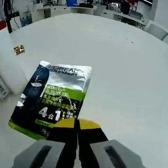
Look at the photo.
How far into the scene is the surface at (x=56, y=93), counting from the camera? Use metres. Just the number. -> 0.147
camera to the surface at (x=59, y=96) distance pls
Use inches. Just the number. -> 5.7
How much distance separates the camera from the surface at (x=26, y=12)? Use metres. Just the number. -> 2.102
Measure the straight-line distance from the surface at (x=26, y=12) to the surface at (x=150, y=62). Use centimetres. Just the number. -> 399.6
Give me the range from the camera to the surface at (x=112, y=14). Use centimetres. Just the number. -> 158.3
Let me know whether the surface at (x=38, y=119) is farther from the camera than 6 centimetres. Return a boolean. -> True
